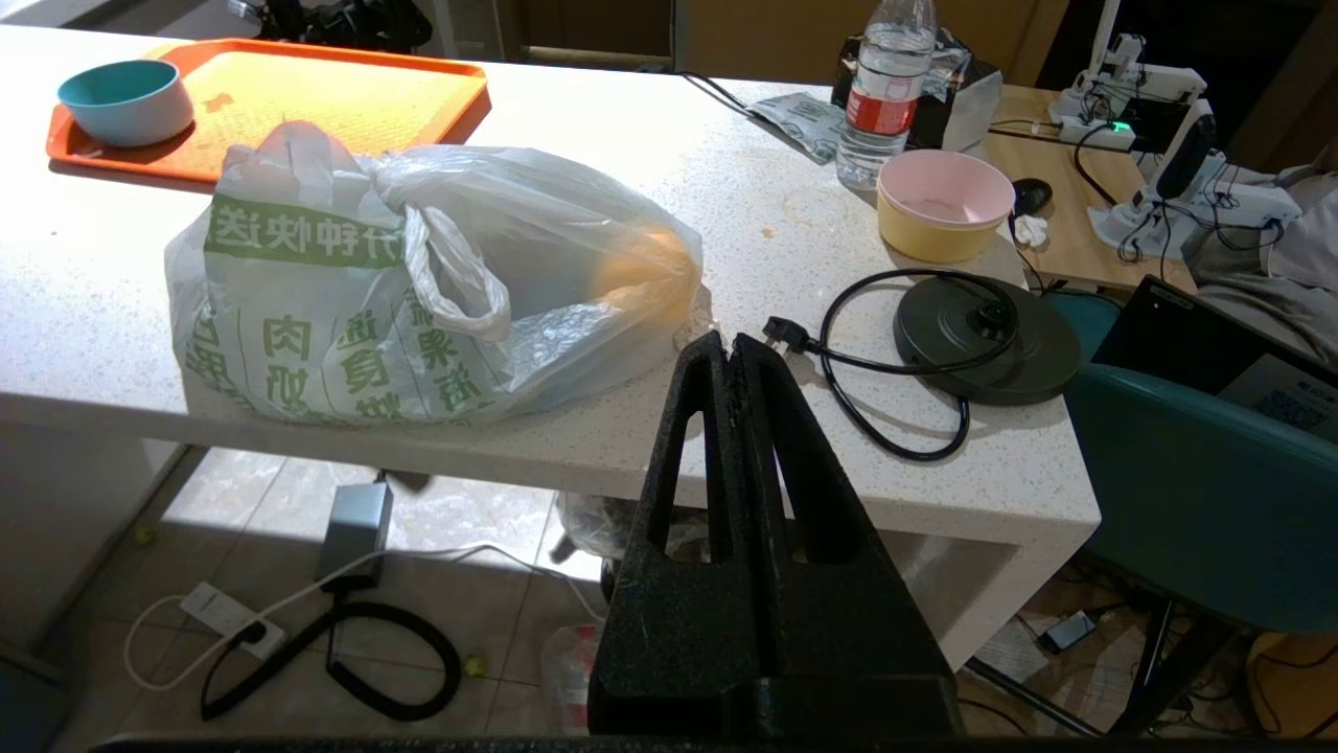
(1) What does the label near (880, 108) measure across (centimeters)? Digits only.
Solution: 6
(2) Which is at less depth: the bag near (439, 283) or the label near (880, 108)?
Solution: bag
